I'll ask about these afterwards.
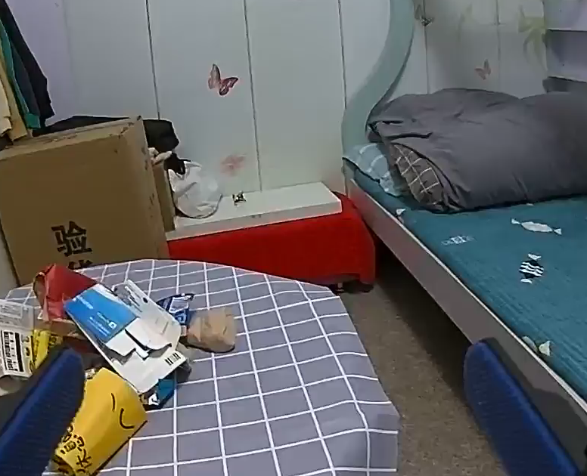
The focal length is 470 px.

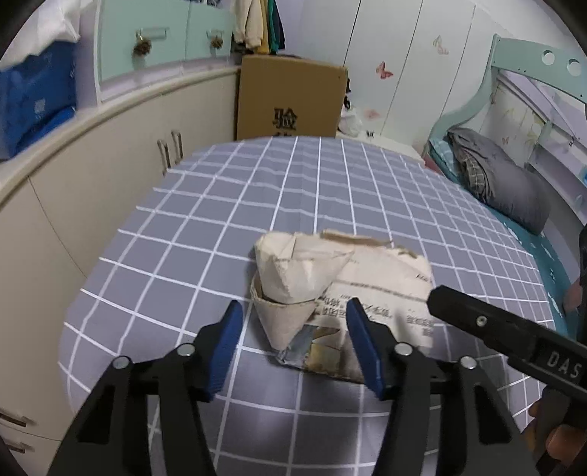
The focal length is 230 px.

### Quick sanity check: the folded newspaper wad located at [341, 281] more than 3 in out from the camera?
yep

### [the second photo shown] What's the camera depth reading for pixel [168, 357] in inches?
Along the camera's viewing axis, pixel [168, 357] is 2.6 in out.

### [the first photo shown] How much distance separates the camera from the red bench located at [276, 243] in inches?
From where the picture was taken, the red bench located at [276, 243] is about 67.9 in away.

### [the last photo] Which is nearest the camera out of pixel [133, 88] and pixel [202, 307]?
Of pixel [133, 88] and pixel [202, 307], the one in front from the camera's view is pixel [202, 307].

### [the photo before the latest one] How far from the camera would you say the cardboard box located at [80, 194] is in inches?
The z-distance from the camera to the cardboard box located at [80, 194] is 46.2 in.

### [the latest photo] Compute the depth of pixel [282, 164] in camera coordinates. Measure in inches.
Pixel [282, 164] is at a depth of 11.2 in.

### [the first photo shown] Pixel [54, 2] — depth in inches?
In camera coordinates, pixel [54, 2] has a depth of 57.9 in.

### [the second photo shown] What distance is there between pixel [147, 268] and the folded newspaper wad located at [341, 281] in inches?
The folded newspaper wad located at [341, 281] lies at a distance from pixel [147, 268] of about 5.6 in.

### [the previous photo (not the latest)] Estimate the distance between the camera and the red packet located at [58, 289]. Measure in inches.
Measured from the camera, the red packet located at [58, 289] is 16.2 in away.

